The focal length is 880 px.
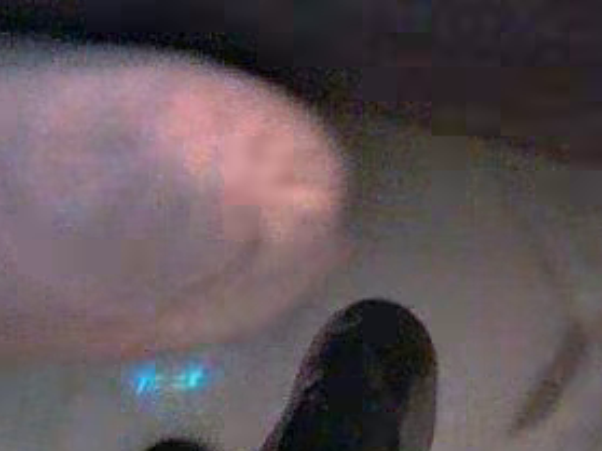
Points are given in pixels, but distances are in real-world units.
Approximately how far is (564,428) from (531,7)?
1.477 ft

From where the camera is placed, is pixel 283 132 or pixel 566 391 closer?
pixel 283 132

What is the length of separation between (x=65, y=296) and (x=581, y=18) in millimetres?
209

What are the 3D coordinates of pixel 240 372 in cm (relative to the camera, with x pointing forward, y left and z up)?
(62.7, 4.1, -10.5)

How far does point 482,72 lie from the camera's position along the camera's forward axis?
0.301 meters

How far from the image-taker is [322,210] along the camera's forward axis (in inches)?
12.63

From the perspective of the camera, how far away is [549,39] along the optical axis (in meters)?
0.274

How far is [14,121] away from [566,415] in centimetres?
48.3

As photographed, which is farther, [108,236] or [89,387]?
[89,387]

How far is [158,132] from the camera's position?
0.893ft

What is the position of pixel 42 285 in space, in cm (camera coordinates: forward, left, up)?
(33.3, 9.2, -2.3)

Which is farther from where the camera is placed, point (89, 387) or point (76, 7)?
point (89, 387)

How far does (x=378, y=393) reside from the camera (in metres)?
0.075

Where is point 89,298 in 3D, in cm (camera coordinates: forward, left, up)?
(34.1, 7.8, -2.8)

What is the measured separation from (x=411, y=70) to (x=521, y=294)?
0.376 m

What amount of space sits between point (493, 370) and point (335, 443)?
0.594 meters

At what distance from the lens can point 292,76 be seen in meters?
0.322

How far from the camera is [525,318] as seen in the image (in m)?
0.644

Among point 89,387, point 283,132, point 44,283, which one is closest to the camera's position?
point 283,132

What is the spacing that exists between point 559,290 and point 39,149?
46.1 centimetres

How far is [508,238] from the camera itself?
0.652 m

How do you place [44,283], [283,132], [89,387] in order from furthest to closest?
[89,387]
[44,283]
[283,132]

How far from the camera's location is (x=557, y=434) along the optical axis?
63.1 cm
